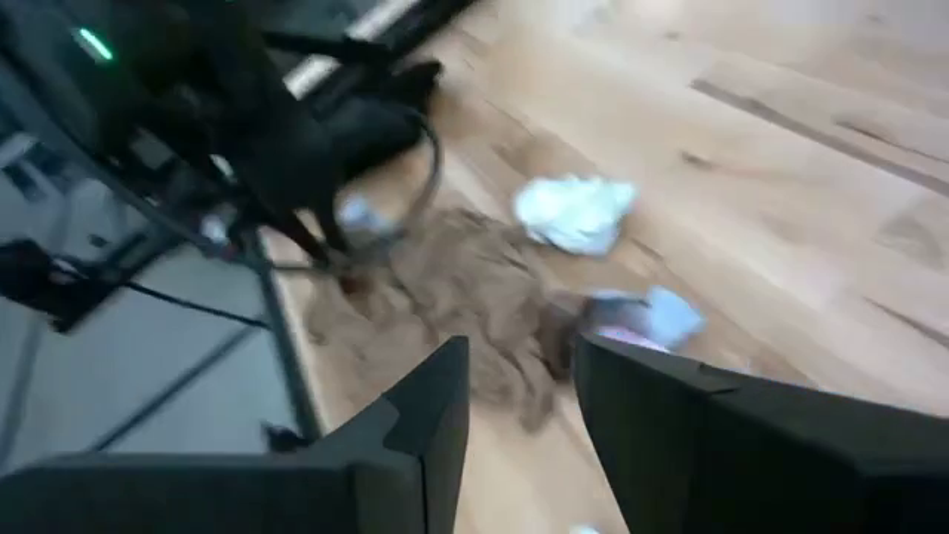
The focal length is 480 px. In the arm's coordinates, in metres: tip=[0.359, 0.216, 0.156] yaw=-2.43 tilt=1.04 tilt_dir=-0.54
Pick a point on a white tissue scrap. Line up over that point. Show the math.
White tissue scrap: at (571, 208)
Going straight down, the gripper lands at: (660, 481)
Error right in the picture ≈ -0.019 m
Error up in the picture ≈ 0.166 m
Picture right, in the arm's axes = (cos(yaw), sin(yaw)) = (cos(-2.43), sin(-2.43)) = (-0.757, -0.653)
Picture up, in the arm's axes = (-sin(yaw), cos(yaw)) = (0.653, -0.757)
Move = error right · picture right + error up · picture up = -0.019 · (-0.757, -0.653) + 0.166 · (0.653, -0.757) = (0.123, -0.113) m
Target = tip + move = (0.359, 0.216) + (0.123, -0.113) = (0.482, 0.103) m
Length of the move = √(0.123² + (-0.113)²) = 0.167 m
Lined up already (within 0.02 m)? 0.167 ≥ 0.02, so no
